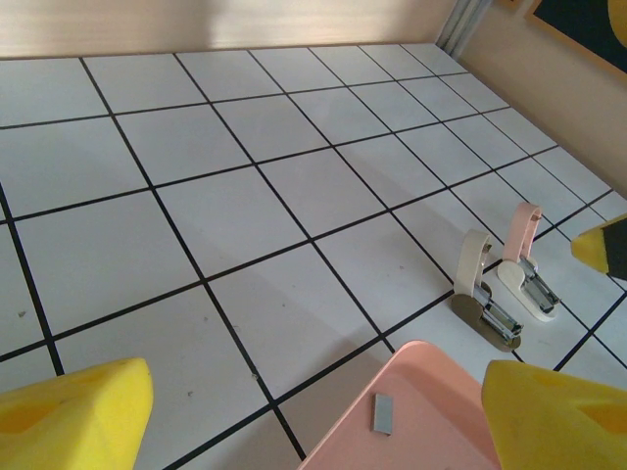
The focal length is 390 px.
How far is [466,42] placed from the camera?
0.727m

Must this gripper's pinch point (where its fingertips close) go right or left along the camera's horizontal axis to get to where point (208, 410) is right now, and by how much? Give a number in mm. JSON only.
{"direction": "left", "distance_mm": 64}

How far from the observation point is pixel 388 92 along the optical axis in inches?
21.55

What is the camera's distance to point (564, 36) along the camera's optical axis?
0.612 metres

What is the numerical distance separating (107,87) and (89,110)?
0.134ft

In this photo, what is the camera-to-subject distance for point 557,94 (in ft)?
2.103

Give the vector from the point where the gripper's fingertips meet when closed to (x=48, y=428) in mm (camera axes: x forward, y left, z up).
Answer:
(-32, 44, 3)

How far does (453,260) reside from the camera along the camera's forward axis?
0.374m

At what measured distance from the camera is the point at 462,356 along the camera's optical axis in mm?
308

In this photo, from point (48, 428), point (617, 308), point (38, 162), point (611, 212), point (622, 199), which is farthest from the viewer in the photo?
point (622, 199)

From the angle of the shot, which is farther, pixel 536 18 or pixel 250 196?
pixel 536 18

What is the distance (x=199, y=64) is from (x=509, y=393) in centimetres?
47.8

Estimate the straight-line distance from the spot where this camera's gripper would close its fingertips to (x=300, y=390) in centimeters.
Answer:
17.5

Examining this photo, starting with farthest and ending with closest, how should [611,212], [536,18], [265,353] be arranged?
[536,18] > [611,212] > [265,353]

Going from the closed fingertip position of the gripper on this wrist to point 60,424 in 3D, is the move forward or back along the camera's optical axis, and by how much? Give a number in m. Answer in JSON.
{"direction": "back", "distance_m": 0.030}

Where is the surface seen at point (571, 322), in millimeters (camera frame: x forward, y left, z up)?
(368, -249, -82)

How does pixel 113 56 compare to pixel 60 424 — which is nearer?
pixel 60 424

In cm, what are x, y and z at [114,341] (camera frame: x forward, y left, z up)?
(24.1, 12.4, -6.5)

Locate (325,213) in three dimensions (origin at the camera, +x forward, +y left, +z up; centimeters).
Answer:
(36.4, -1.3, 2.2)

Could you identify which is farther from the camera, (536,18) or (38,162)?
(536,18)

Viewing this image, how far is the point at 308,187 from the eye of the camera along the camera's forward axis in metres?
0.379

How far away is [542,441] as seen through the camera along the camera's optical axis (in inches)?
2.79

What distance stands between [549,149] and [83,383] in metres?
0.672

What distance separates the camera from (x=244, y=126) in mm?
409

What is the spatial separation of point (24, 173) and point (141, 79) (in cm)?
16.7

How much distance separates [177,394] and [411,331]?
7.06 inches

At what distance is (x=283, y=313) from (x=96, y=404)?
21.7 cm
